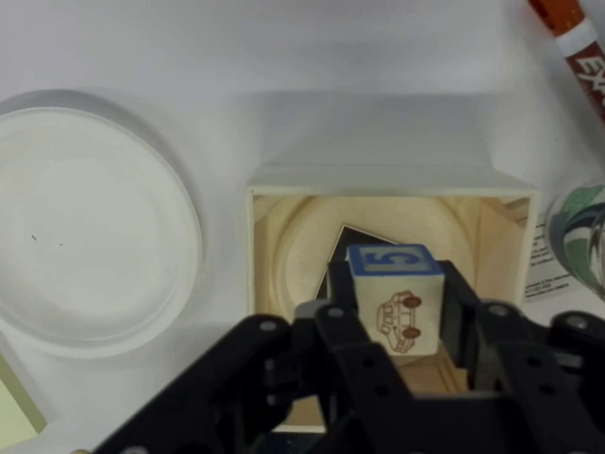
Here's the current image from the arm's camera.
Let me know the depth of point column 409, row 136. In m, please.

0.256 metres

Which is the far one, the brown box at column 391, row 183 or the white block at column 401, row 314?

The brown box

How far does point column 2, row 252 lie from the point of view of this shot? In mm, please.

283 millimetres

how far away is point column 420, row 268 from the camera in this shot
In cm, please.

15.4 centimetres

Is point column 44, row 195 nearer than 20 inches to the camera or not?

Yes

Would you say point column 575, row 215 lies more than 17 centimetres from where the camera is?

Yes

